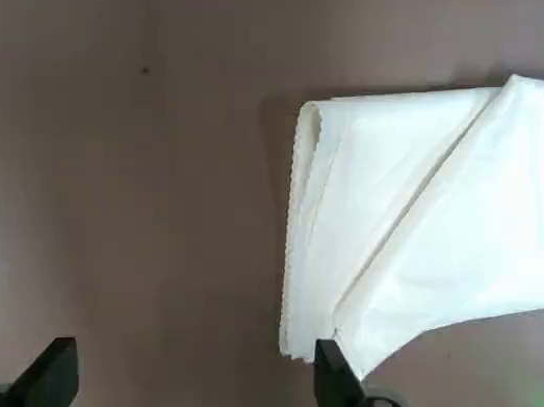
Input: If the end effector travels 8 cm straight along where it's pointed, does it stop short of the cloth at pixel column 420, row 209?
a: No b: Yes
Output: b
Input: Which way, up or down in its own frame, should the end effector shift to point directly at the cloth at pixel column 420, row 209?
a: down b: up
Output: b
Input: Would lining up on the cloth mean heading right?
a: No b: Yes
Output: b
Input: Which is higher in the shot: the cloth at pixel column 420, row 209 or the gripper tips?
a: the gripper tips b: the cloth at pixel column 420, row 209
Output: b
